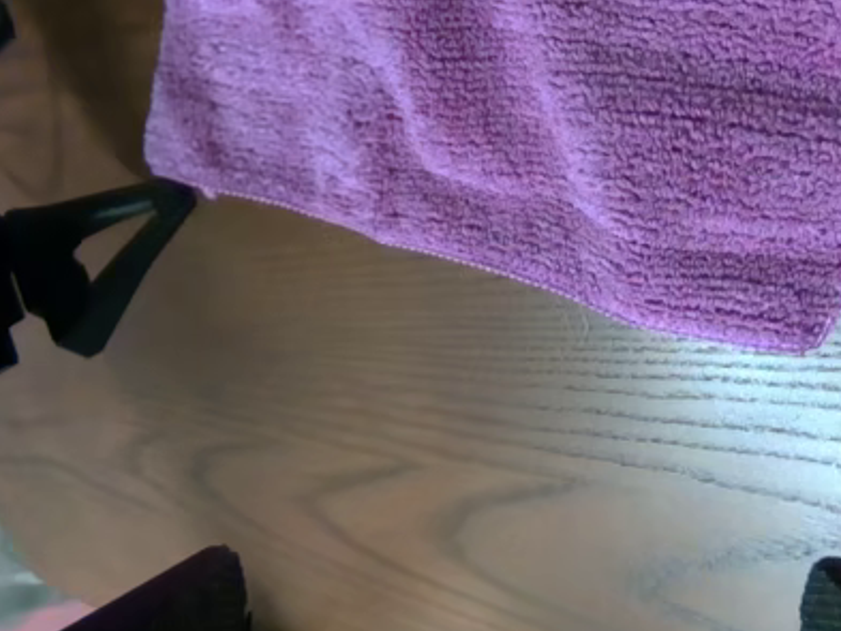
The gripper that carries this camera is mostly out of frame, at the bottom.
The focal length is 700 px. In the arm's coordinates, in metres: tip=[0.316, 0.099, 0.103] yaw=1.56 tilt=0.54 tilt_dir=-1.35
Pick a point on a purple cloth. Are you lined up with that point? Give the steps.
Purple cloth: at (623, 133)
Spot straight below the gripper: (739, 298)
Offset right in the image ≈ -0.033 m
Offset up in the image ≈ 0.038 m
Image right, in the arm's axes = (cos(yaw), sin(yaw)) = (cos(1.56), sin(1.56)) = (0.011, 1.000)
Image up, in the arm's axes = (-sin(yaw), cos(yaw)) = (-1.000, 0.011)
Move = offset right · image right + offset up · image up = -0.033 · (0.011, 1.000) + 0.038 · (-1.000, 0.011) = (-0.038, -0.033) m
Target = tip + move = (0.316, 0.099) + (-0.038, -0.033) = (0.278, 0.066) m
Length of the move = √((-0.038)² + (-0.033)²) = 0.050 m
Lined up (within 0.02 m)? 0.050 ≥ 0.02, so no
